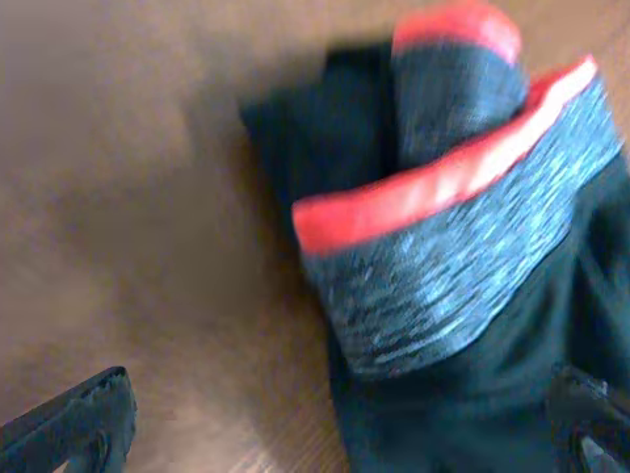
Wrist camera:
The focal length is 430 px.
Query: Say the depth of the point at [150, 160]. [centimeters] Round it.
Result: 15 cm
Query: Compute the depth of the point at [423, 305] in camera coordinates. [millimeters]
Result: 120 mm
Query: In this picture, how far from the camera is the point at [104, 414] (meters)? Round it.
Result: 0.09 m
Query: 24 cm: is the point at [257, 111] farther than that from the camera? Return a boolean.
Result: False
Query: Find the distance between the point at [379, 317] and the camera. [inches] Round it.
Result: 5 in
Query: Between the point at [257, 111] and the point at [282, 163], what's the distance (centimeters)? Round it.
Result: 3 cm
